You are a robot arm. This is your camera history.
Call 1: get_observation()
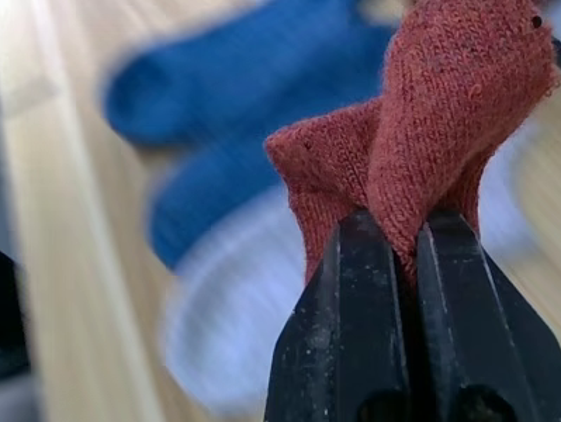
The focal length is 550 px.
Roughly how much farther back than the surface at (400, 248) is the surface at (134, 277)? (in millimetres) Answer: 194
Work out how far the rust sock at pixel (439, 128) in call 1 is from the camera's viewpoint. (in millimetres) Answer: 86
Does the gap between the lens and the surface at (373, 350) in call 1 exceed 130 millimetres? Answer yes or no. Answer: No.
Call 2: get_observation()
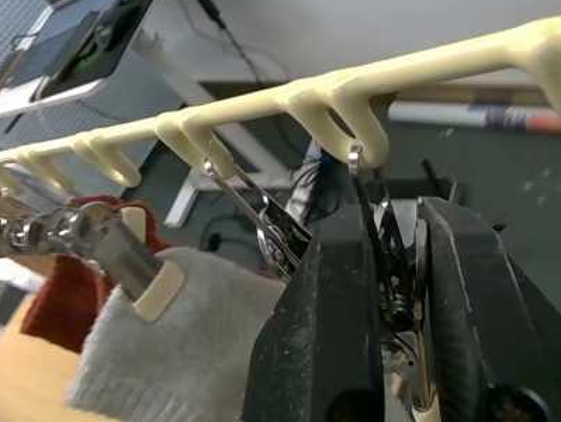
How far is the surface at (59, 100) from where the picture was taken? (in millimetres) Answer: 1045
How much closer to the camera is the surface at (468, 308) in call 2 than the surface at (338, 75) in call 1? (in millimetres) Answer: 230
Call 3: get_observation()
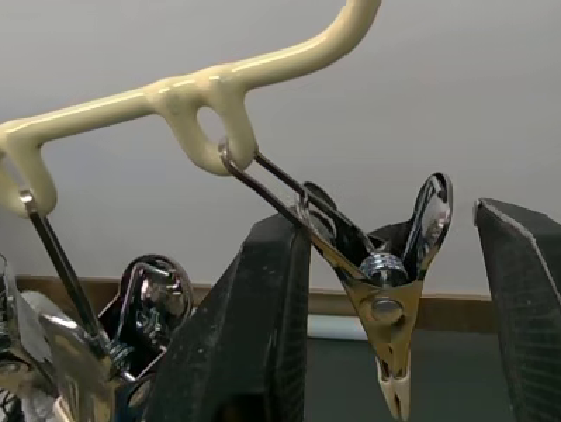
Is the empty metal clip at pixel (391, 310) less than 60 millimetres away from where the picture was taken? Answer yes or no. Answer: No.
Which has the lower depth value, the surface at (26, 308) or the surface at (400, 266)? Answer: surface at (400, 266)
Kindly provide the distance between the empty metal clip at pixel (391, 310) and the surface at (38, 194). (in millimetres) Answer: 73
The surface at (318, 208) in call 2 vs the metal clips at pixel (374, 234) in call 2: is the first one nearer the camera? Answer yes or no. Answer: No.
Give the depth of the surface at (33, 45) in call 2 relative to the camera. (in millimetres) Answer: 1299
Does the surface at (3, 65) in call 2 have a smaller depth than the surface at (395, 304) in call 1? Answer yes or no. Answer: No.
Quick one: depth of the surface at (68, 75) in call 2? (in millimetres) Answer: 1059
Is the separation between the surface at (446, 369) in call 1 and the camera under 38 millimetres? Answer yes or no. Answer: No.
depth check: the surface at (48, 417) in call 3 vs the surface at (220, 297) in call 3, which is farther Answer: surface at (48, 417) in call 3
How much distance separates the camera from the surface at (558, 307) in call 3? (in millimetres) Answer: 66
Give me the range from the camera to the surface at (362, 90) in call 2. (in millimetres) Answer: 85
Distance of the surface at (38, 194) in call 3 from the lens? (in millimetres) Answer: 113
